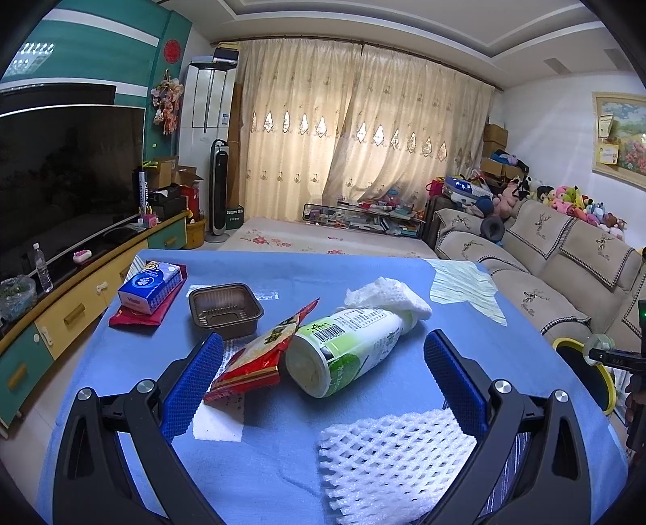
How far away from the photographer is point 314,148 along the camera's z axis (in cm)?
256.3

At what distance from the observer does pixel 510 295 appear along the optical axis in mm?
1056

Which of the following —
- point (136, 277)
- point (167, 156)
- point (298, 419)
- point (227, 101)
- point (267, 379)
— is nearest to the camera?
point (267, 379)

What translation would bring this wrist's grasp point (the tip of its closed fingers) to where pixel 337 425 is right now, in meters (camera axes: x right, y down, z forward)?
(0.013, 0.082, 0.025)

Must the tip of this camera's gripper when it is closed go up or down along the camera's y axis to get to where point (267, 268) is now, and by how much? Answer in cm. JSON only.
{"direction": "up", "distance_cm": 3.1}

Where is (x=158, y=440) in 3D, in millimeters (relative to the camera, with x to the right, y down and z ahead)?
(-41, 44, 41)

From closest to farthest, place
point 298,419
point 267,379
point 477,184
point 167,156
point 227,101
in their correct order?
point 267,379 < point 298,419 < point 167,156 < point 227,101 < point 477,184

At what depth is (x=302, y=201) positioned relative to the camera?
9.121ft

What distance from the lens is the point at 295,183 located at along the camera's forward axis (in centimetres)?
269.4

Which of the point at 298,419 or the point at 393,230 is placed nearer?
the point at 298,419

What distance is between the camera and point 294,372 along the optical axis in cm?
18.5

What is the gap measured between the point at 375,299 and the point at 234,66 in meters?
2.716

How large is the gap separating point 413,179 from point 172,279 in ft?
9.418

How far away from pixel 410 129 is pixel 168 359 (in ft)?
9.671

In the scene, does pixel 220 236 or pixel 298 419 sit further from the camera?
pixel 220 236

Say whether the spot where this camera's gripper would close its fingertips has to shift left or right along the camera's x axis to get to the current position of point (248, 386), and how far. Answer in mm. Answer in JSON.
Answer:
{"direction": "left", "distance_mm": 47}

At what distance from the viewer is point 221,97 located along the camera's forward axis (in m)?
1.891

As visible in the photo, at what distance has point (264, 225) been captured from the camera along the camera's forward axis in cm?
235.6

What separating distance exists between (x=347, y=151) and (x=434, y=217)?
119.1 centimetres

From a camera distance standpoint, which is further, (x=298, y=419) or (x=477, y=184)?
(x=477, y=184)

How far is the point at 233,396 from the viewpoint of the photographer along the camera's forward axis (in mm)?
175

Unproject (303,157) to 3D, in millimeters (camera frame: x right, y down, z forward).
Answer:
(-189, -1217, 2580)

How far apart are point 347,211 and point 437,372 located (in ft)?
8.457

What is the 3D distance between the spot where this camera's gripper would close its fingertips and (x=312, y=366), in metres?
0.053

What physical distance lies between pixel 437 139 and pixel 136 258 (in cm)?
300.6

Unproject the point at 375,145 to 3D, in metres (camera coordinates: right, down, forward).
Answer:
(0.614, -1.351, 2.498)

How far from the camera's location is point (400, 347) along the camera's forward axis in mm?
253
